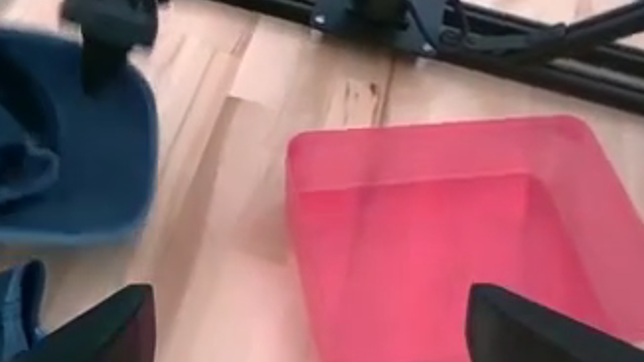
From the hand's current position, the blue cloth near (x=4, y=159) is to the left.
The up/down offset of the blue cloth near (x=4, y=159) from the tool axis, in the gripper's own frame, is 0.078 m down.
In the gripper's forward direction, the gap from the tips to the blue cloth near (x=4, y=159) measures 0.374 m.
